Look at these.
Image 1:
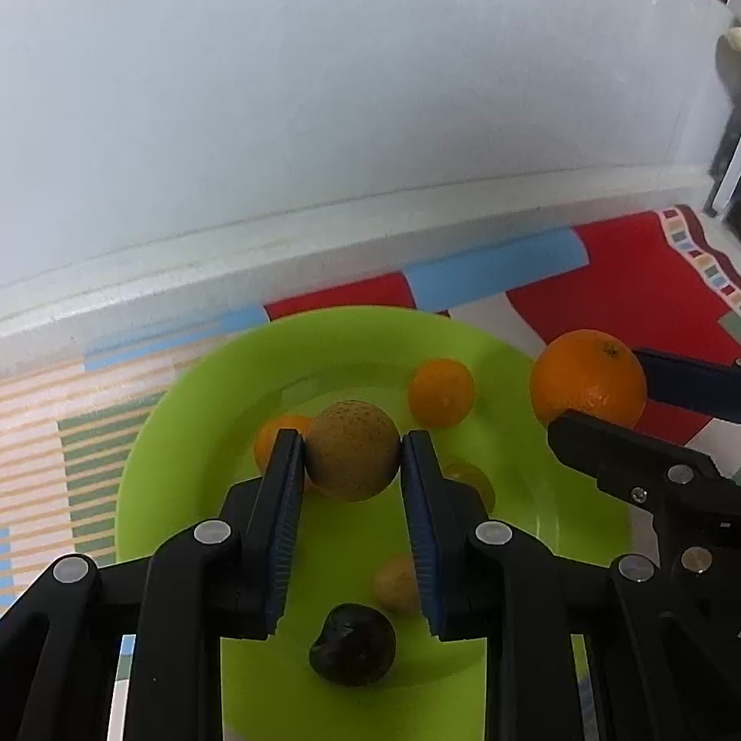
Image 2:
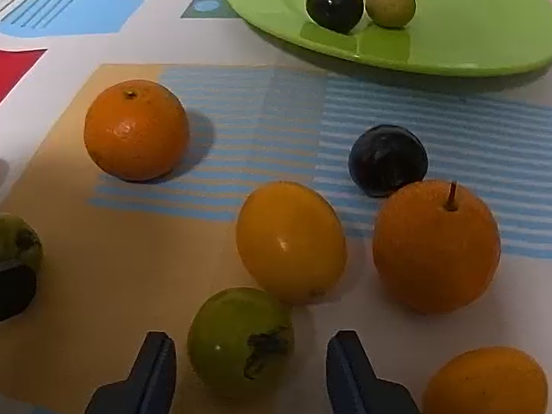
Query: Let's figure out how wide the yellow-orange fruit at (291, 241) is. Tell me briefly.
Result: That'd be about 3.1 centimetres.
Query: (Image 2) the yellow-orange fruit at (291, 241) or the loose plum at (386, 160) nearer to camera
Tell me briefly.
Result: the yellow-orange fruit
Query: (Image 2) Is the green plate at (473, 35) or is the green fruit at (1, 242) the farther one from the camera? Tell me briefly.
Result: The green plate.
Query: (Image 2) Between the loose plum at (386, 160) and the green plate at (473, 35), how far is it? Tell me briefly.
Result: About 14.3 centimetres.
